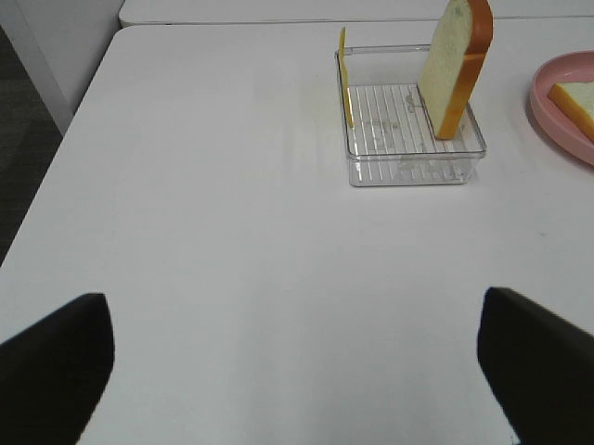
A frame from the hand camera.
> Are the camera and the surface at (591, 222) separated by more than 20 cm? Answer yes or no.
Yes.
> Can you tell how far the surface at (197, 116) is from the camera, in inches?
The depth is 21.8 in.
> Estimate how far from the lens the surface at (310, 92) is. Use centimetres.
Close to 58.2 cm.
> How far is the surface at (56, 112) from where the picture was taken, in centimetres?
I'd say 57.8 cm.
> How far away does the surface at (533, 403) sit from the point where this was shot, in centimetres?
Close to 9.9 cm.
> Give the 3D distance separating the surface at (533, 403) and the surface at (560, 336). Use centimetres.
About 1.8 cm, straight-line.
